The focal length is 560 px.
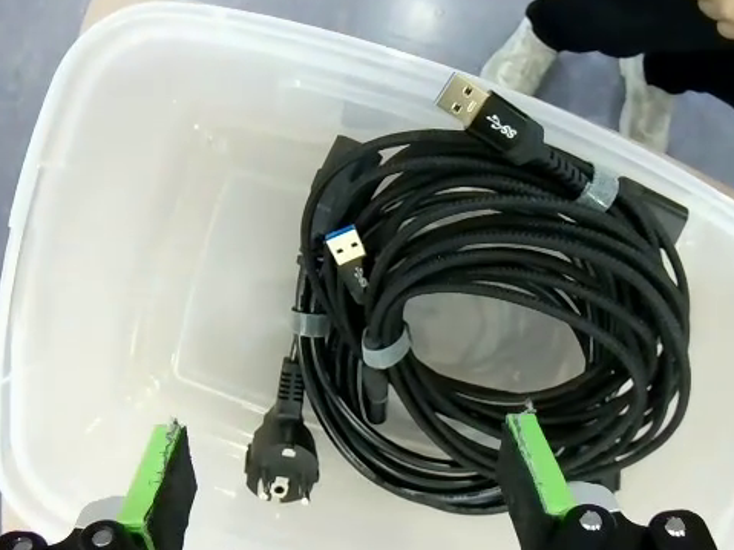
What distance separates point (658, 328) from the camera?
0.607 ft

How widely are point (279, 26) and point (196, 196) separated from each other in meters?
0.129

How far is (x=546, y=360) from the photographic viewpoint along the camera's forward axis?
28.7cm

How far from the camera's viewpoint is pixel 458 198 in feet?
0.570

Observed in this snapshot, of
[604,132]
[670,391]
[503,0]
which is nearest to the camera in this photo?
[604,132]

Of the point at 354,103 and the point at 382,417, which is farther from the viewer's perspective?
the point at 382,417

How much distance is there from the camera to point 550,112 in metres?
0.165

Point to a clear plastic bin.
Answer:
(91,129)

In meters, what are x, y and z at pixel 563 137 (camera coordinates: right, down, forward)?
(0.063, -0.044, 0.168)

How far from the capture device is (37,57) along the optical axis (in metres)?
1.085

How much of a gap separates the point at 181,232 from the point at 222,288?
3.6 cm

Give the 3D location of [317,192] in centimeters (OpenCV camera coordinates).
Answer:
(-1.7, -3.0, 19.7)

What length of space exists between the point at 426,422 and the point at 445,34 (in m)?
1.048

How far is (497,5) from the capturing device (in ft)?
3.561

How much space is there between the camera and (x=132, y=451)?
250 mm

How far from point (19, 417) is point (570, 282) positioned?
0.702ft

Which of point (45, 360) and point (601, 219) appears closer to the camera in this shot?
point (601, 219)

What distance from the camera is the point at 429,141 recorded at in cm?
17.1
